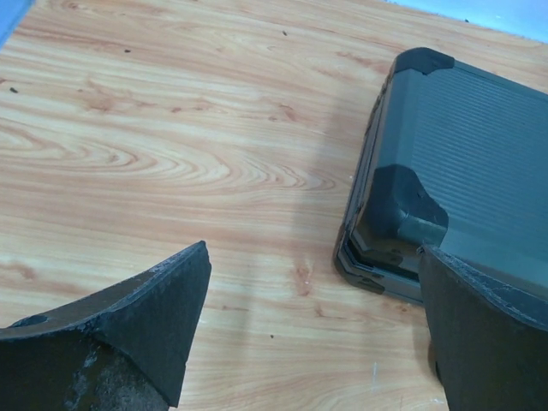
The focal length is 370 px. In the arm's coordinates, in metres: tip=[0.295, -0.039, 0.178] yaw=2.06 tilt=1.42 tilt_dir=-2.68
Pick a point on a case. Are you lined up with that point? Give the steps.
Case: pixel (509, 179)
Where the gripper would land if it went straight down: (276, 335)
Error right in the picture ~ 0.161 m
Error up in the picture ~ 0.101 m
Picture right, in the arm's axes = (cos(yaw), sin(yaw)) = (cos(2.06), sin(2.06)) = (-0.470, 0.883)
Picture up, in the arm's axes = (-sin(yaw), cos(yaw)) = (-0.883, -0.470)
Move = error right * picture right + error up * picture up = 0.161 * (-0.470, 0.883) + 0.101 * (-0.883, -0.470) = (-0.165, 0.095) m
Target = tip + move = (0.295, -0.039) + (-0.165, 0.095) = (0.130, 0.056) m
Distance to move = sqrt((-0.165)**2 + 0.095**2) = 0.190 m
Lined up (within 0.02 m)? 0.190 >= 0.02, so no
